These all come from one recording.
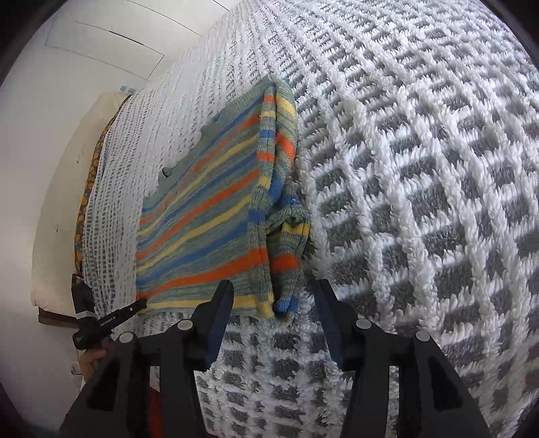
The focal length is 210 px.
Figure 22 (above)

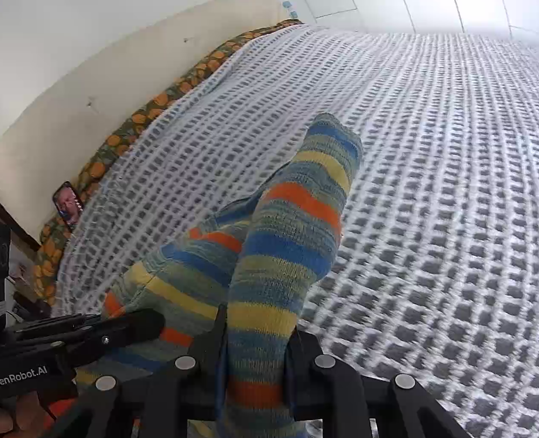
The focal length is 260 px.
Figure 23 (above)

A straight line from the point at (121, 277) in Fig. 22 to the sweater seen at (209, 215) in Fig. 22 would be fifty-three centimetres long.
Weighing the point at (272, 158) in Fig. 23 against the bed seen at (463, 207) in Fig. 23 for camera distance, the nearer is the bed seen at (463, 207) in Fig. 23.
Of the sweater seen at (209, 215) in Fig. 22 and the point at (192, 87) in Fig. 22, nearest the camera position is the sweater seen at (209, 215) in Fig. 22.
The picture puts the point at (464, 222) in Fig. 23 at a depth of twenty-seven centimetres.
